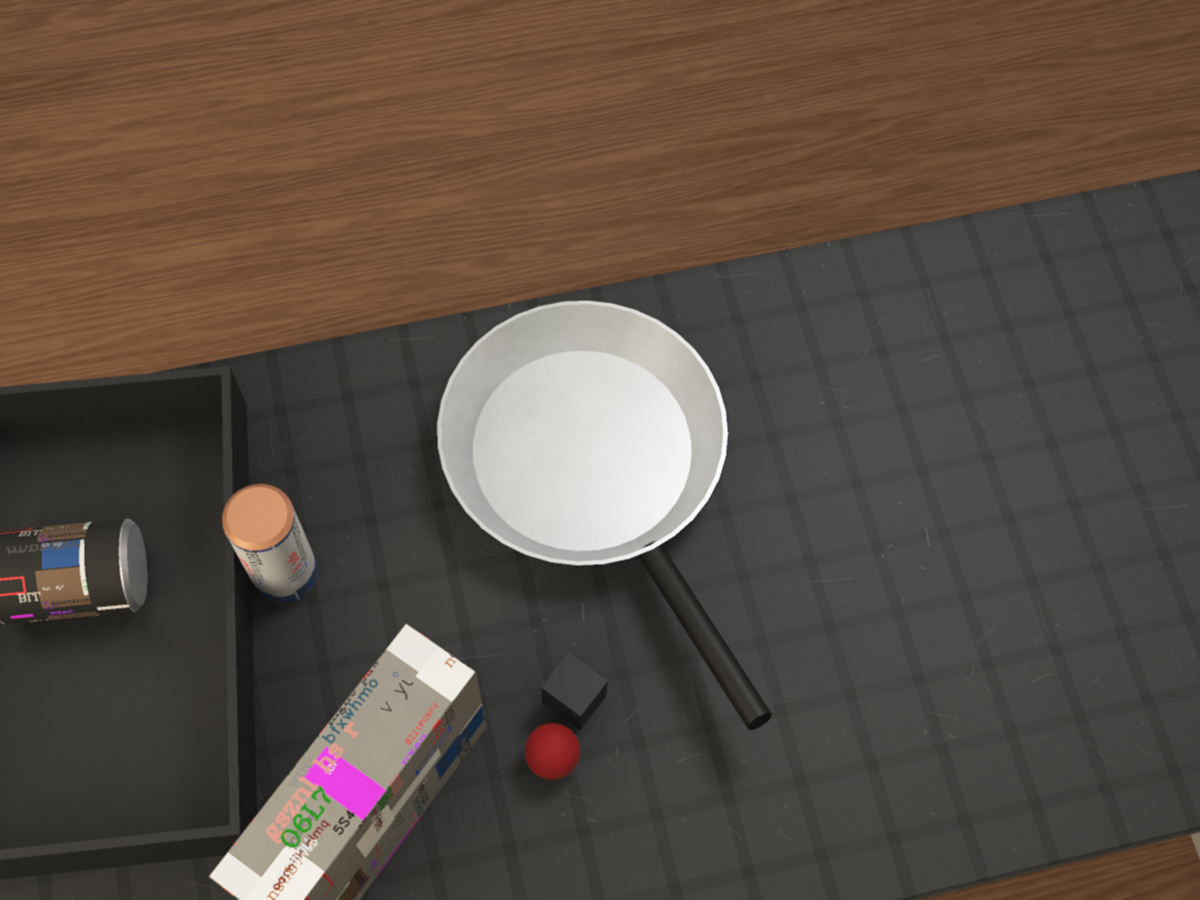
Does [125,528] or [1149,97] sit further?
[1149,97]

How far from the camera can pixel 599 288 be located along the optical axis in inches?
56.23

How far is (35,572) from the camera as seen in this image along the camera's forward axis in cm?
123.3

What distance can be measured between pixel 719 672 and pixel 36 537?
541 mm

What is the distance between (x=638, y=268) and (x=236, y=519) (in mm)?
1160

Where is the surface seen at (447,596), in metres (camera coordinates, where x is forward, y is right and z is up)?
(1.310, -0.125, -0.120)

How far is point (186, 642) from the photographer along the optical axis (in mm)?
1287

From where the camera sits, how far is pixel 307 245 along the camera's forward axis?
2266 mm

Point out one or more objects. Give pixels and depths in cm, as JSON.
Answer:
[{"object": "ball", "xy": [552, 751], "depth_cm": 121.7}]

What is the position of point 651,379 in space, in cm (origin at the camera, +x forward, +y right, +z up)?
(138.8, 4.5, 6.1)

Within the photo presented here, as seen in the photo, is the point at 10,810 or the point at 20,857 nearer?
the point at 20,857

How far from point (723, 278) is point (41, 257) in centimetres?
121.8

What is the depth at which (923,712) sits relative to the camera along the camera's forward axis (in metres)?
1.28

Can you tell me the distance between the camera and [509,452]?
1358mm

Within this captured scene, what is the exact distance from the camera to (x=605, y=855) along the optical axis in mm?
1228

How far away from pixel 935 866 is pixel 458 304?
1.22m

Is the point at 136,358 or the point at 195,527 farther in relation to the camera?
the point at 136,358

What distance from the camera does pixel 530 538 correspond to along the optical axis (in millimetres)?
1327
